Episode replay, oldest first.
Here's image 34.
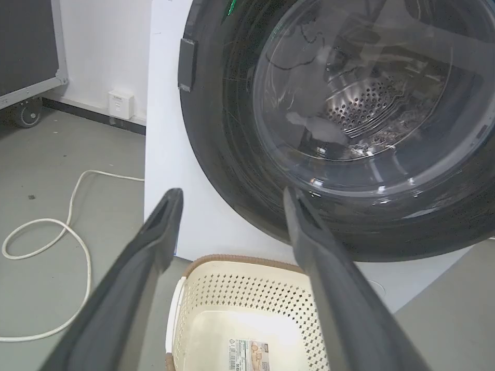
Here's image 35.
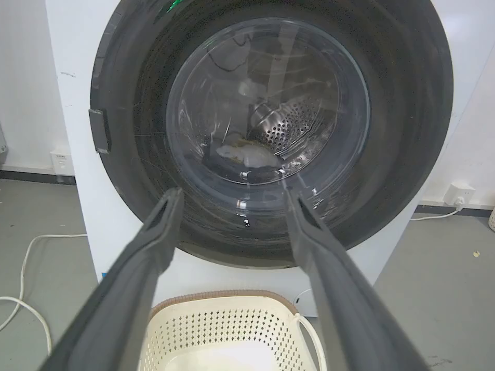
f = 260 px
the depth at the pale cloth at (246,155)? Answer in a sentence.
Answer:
The depth is 45.7 centimeters.
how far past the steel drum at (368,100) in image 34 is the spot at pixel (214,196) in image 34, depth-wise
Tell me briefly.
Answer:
Around 9.6 centimeters deeper.
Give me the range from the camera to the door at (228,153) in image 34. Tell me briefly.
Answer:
Looks like 38.7 centimeters.
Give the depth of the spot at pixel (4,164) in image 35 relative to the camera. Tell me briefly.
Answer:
Close to 97.7 centimeters.
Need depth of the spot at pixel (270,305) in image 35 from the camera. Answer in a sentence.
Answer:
It's roughly 53.3 centimeters from the lens.
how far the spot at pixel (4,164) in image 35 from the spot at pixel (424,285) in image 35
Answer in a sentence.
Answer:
They're about 163.3 centimeters apart.
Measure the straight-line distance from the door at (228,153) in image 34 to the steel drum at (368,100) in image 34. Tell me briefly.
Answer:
About 22.6 centimeters.
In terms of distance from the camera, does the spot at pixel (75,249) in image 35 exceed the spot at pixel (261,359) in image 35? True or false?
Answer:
True.
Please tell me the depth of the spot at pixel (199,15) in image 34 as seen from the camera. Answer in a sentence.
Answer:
The depth is 29.3 centimeters.
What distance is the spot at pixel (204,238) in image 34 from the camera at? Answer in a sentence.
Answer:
That's 55.0 centimeters.
